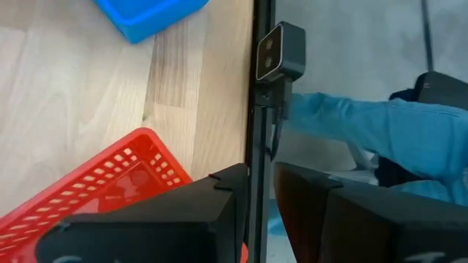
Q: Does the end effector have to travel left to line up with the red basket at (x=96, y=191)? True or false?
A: True
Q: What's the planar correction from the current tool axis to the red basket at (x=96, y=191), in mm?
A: Left 115 mm; down 45 mm
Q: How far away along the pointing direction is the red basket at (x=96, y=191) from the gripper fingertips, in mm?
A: 54 mm
